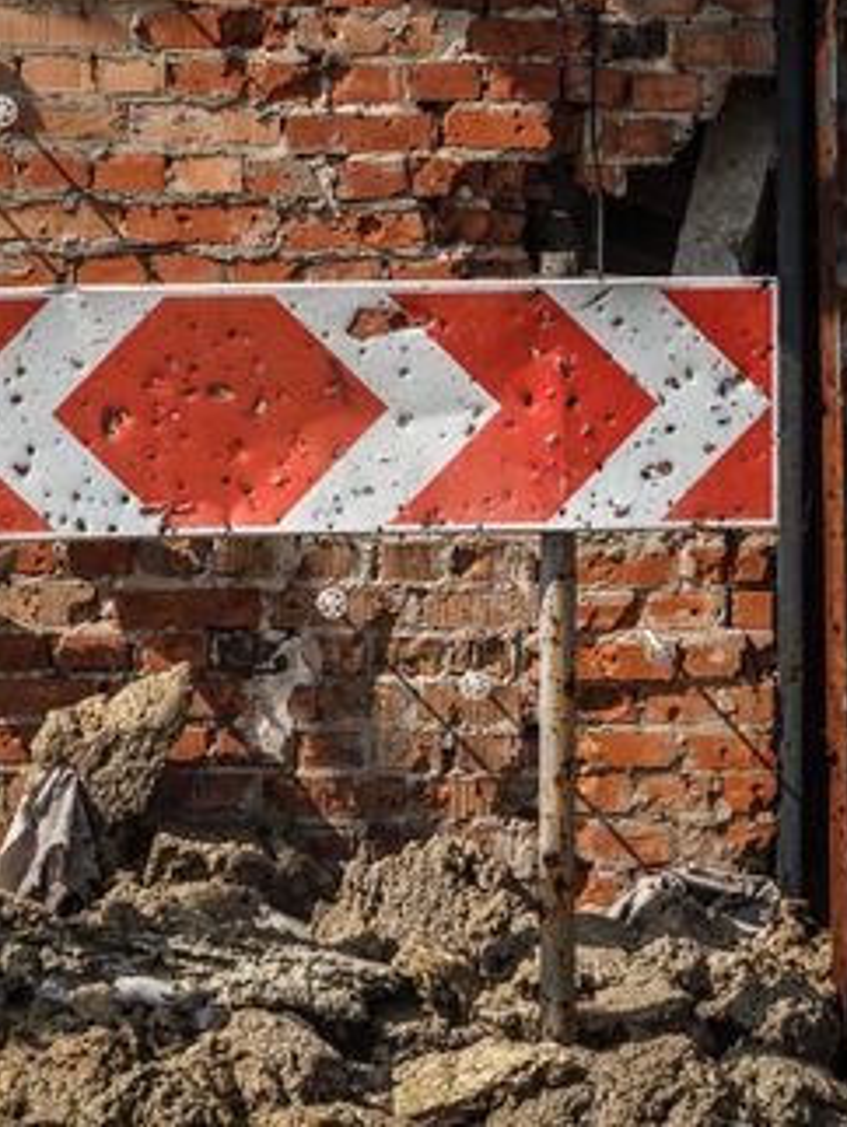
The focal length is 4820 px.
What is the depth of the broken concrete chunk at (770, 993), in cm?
916.4
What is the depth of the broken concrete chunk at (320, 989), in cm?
866.5
